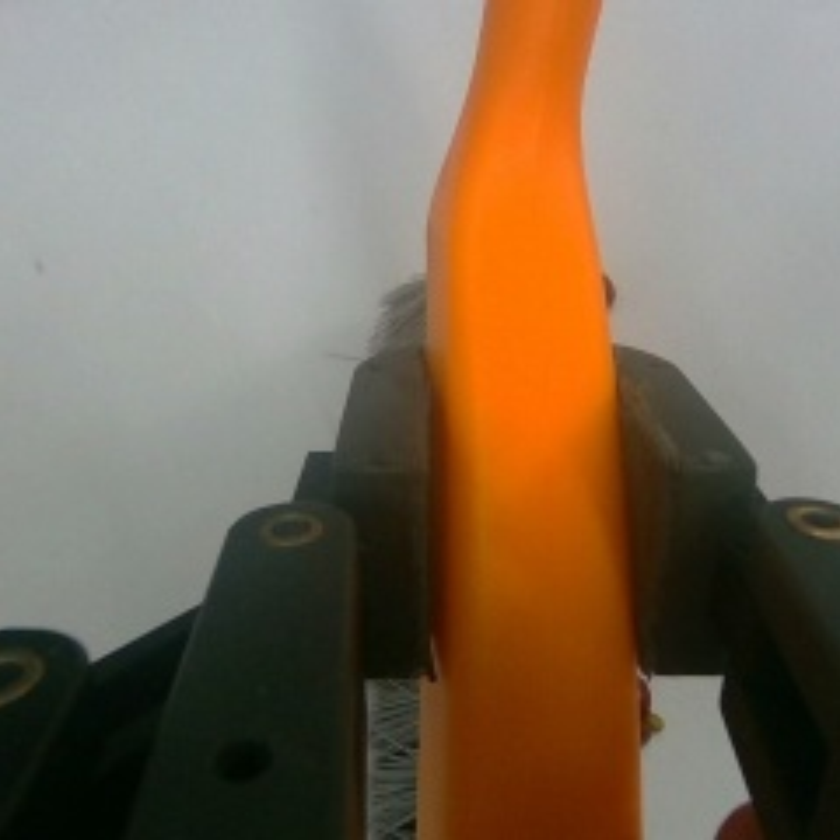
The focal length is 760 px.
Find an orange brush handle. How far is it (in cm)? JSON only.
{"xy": [530, 761], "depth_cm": 8.1}
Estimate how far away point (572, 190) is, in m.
0.09
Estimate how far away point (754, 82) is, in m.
0.20
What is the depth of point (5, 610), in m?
0.15
